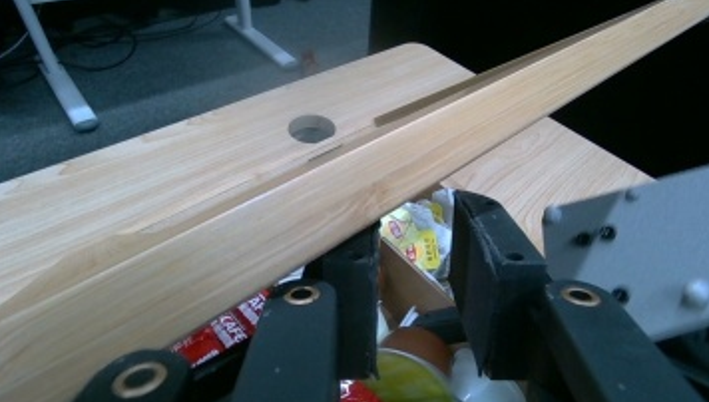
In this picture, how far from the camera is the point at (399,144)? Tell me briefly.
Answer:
From the lens, the point at (399,144) is about 0.087 metres away.
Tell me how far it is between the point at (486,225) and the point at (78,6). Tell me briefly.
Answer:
Straight-line distance, the point at (486,225) to the point at (78,6): 2.245 metres.
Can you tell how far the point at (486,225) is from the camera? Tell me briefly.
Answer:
Relative to the camera, the point at (486,225) sits at a depth of 0.087 metres.
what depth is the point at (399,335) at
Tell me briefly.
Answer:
Along the camera's viewing axis, the point at (399,335) is 0.216 metres out.
